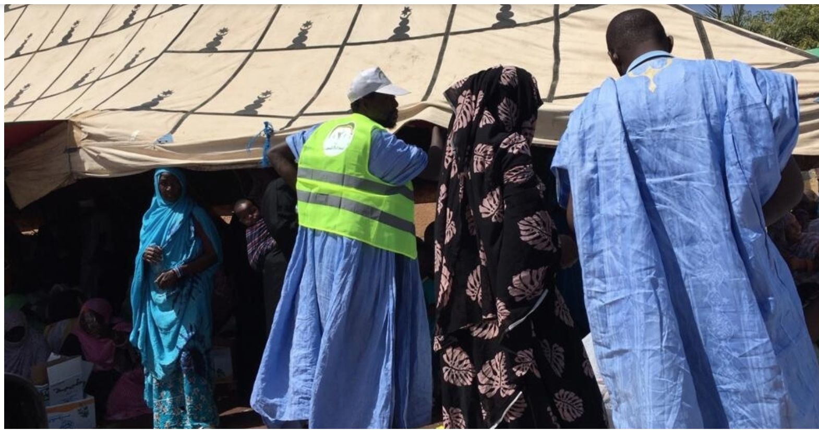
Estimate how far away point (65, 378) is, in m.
5.19
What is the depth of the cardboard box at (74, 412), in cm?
509.0
